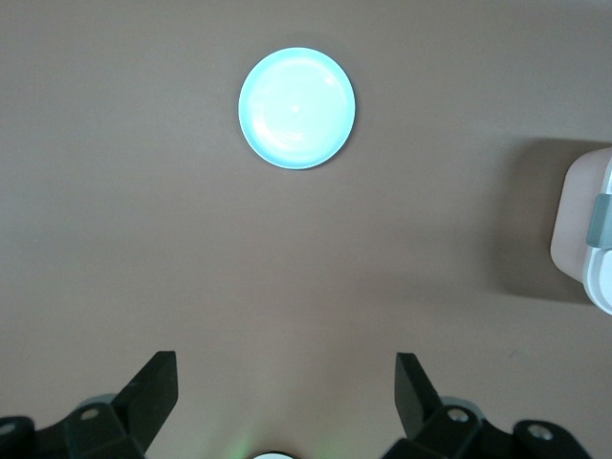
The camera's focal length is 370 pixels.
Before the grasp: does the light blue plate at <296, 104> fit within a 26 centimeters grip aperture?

yes

